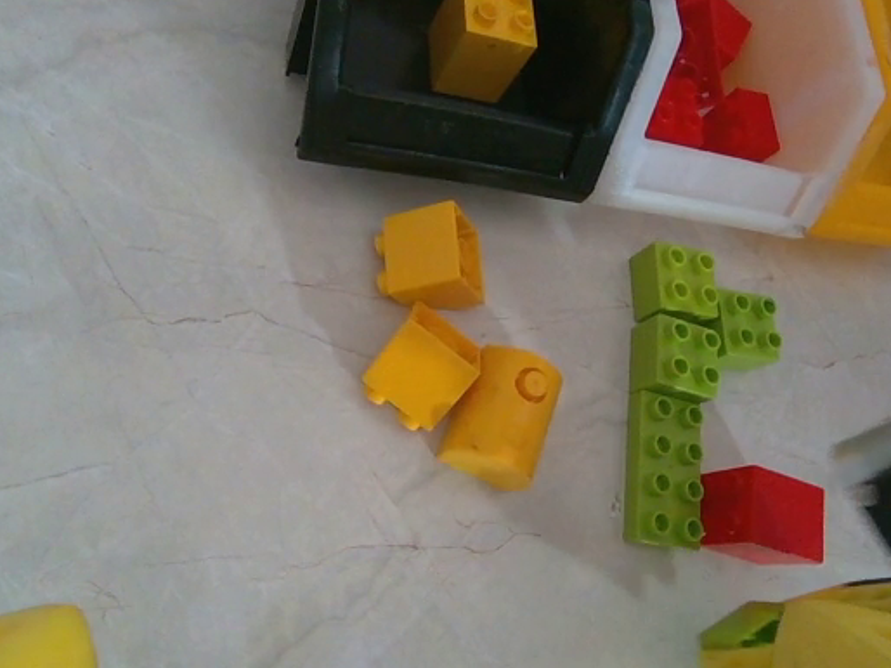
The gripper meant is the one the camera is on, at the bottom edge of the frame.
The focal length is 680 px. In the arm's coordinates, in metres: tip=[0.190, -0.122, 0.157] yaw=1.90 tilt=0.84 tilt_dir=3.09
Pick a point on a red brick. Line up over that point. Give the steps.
Red brick: pixel (763, 512)
Where the gripper would land: (260, 616)
Gap right in the image ≈ 0.187 m
Gap up in the image ≈ 0.035 m
Image right, in the arm's axes = (cos(yaw), sin(yaw)) = (cos(1.90), sin(1.90)) = (-0.323, 0.946)
Image up, in the arm's axes = (-sin(yaw), cos(yaw)) = (-0.946, -0.323)
Move = gap right × image right + gap up × image up = 0.187 × (-0.323, 0.946) + 0.035 × (-0.946, -0.323) = (-0.094, 0.166) m
Target = tip + move = (0.190, -0.122) + (-0.094, 0.166) = (0.096, 0.044) m
Length of the move = √((-0.094)² + 0.166²) = 0.191 m
Already lined up (within 0.02 m)? 0.191 ≥ 0.02, so no
